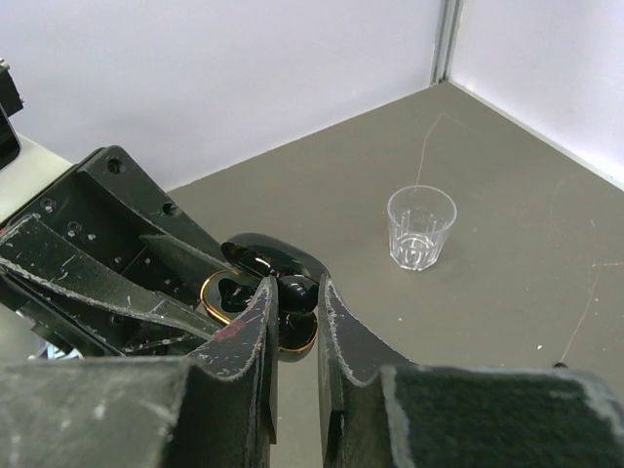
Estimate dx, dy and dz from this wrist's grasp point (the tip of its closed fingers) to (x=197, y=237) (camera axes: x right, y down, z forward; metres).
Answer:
(-0.053, -0.020, 0.039)

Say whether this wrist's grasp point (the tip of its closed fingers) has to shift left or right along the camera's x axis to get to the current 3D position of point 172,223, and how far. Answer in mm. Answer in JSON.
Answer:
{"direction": "left", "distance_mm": 65}

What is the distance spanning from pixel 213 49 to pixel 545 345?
2.053ft

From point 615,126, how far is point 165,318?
711 millimetres

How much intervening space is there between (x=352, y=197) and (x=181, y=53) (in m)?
0.348

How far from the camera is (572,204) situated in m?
0.572

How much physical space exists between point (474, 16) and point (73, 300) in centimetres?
83.6

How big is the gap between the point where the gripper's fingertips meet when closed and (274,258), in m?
0.019

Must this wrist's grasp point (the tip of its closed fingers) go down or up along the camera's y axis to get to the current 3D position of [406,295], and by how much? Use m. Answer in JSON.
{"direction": "down", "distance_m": 0.056}

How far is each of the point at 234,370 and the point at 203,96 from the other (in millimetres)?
659

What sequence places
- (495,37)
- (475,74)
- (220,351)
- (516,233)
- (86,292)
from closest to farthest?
(220,351) < (86,292) < (516,233) < (495,37) < (475,74)

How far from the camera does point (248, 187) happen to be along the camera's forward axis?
0.657 meters

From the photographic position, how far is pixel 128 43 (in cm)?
54.4

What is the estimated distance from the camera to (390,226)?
49.6cm

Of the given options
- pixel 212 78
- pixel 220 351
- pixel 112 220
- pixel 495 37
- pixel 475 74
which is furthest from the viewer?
pixel 475 74

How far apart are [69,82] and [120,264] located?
19.17 inches

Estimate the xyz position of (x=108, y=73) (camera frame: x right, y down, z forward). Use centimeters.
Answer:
(-30.0, -24.1, 55.8)

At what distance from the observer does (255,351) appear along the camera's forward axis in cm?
8.1

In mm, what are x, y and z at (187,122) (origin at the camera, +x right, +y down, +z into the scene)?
(-217, -201, 665)

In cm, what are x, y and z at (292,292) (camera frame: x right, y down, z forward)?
(-0.7, 2.0, 14.1)

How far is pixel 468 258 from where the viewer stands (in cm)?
52.6

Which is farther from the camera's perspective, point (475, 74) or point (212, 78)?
point (475, 74)

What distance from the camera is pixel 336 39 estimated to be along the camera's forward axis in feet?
2.274

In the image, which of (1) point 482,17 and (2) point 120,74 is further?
(1) point 482,17

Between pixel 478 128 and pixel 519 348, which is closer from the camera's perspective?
pixel 519 348

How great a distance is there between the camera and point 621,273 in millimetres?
491

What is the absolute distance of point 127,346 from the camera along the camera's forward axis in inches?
7.42
